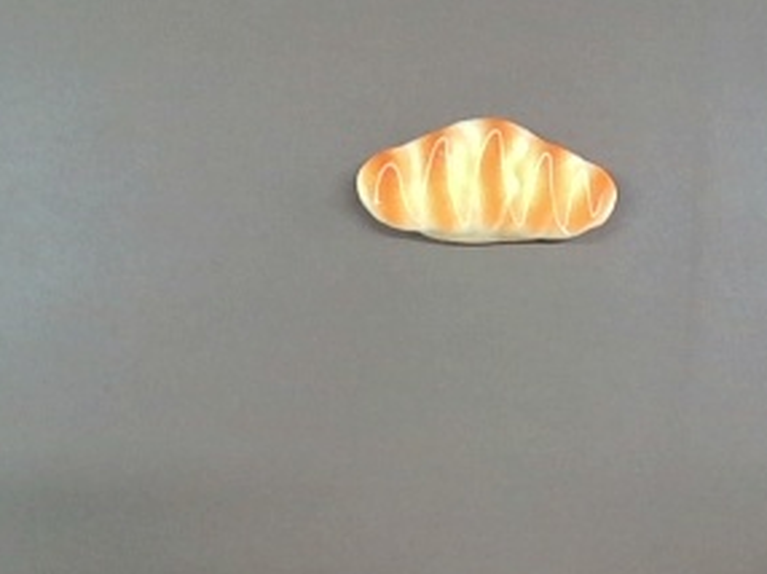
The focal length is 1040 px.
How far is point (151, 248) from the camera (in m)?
0.55
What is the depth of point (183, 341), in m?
0.56
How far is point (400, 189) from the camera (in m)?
0.53
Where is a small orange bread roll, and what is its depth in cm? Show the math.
Position in the image: (478, 181)
Endpoints: (358, 181), (612, 181)
Span in pixels = 612 − 358 = 254 px
True span ≈ 13.0 cm
Depth = focal length × true span ÷ span in pixels = 1040 × 13.0 ÷ 254 = 53.2 cm
